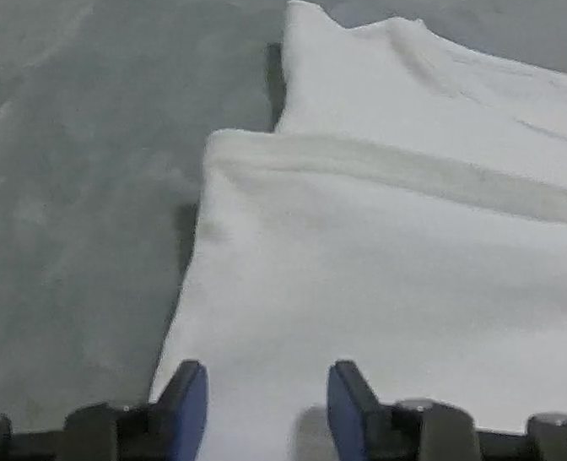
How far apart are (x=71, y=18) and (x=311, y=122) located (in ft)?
0.506

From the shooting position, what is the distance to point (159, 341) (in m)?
0.179

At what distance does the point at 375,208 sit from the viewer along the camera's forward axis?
203 millimetres

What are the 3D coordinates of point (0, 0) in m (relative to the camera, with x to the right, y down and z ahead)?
(-0.159, -0.130, 0.312)

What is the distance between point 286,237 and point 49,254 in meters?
0.077

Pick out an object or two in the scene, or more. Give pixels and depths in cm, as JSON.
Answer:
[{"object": "white T-shirt", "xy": [496, 292], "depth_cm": 19.5}]

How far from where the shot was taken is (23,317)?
0.174m

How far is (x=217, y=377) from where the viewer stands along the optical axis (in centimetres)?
16.0

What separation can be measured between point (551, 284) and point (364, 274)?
0.068 meters

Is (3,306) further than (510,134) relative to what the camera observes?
No

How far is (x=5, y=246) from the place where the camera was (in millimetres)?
191

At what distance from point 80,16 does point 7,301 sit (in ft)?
0.635

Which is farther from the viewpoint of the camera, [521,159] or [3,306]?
[521,159]

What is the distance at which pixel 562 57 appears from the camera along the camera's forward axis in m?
0.406

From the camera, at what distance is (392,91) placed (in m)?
0.299

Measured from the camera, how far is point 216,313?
17.4 cm

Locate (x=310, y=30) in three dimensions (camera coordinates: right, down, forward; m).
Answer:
(0.014, -0.097, 0.297)

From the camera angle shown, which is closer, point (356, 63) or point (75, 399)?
point (75, 399)
